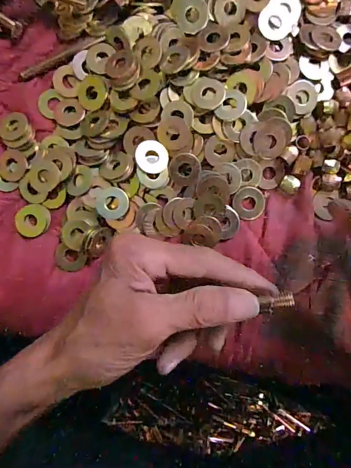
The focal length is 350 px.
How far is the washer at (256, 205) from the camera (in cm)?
27.2
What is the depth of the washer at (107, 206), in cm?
26.7
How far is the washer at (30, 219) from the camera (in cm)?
27.5
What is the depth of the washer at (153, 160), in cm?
26.4
